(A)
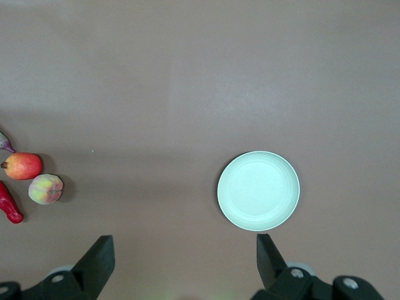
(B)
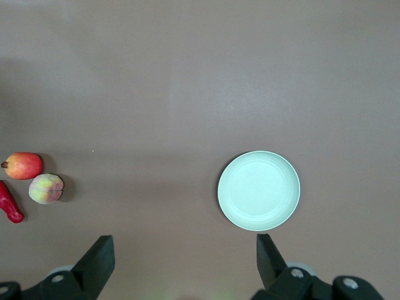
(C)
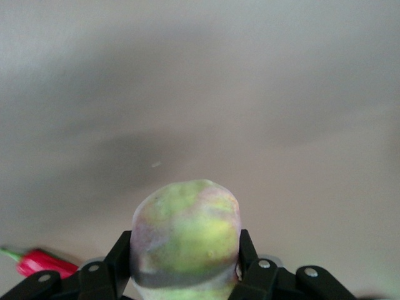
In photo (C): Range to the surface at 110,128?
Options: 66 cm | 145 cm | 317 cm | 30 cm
30 cm
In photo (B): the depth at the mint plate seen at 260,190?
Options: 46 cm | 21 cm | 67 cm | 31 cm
67 cm
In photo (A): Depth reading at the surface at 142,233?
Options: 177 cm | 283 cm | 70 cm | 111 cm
70 cm
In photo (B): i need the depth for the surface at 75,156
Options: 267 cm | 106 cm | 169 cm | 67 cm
67 cm
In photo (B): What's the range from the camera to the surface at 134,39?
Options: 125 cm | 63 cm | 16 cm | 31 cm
63 cm
